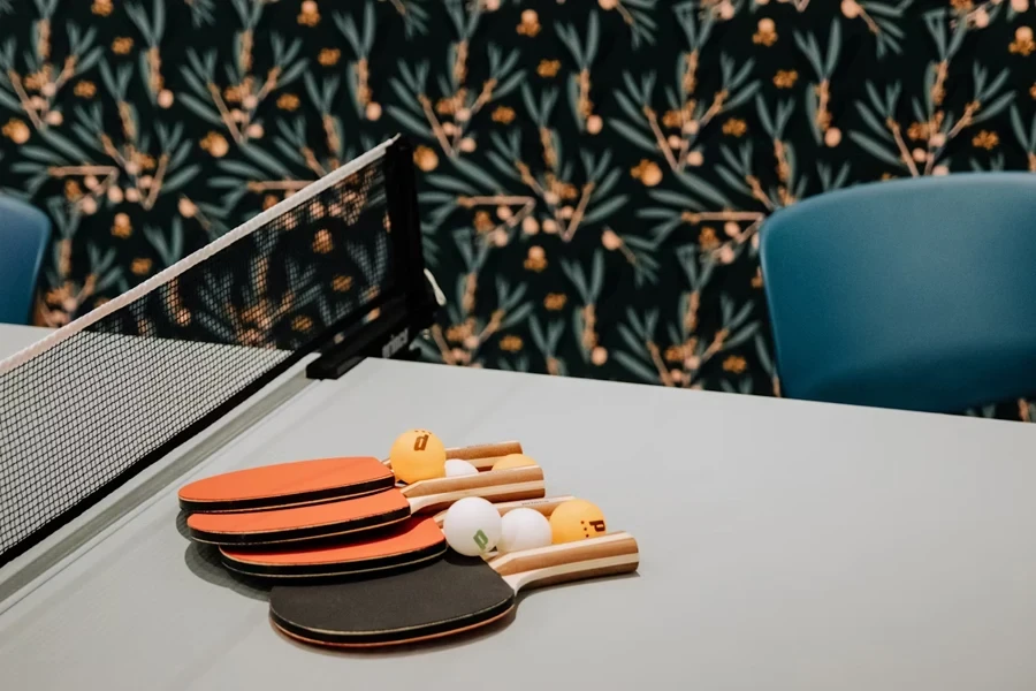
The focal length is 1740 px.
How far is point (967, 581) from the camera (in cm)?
118.9
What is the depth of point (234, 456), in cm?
140.8
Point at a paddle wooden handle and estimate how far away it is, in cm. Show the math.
Pixel: (571, 555)
Edges: (489, 564), (637, 547)
Size in the image = sqrt((637 - 489)^2 + (564 - 547)^2) = 149 px
Actual size ≈ 10.2 cm
Depth = focal length * actual size / size in the image = 1740 * 10.2 / 149 = 119.1 cm
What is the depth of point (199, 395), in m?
1.50
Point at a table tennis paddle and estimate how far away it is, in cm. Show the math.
Pixel: (439, 594)
Edges: (276, 625), (635, 553)
Size in the image = sqrt((635 - 276)^2 + (625 - 553)^2) = 366 px
Actual size ≈ 24.1 cm
Depth = focal length * actual size / size in the image = 1740 * 24.1 / 366 = 114.6 cm
